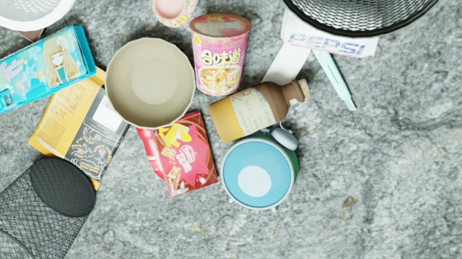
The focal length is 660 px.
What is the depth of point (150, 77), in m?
1.09
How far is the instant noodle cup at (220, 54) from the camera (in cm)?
105.4
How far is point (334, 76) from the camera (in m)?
1.03
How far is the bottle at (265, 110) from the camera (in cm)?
104.8
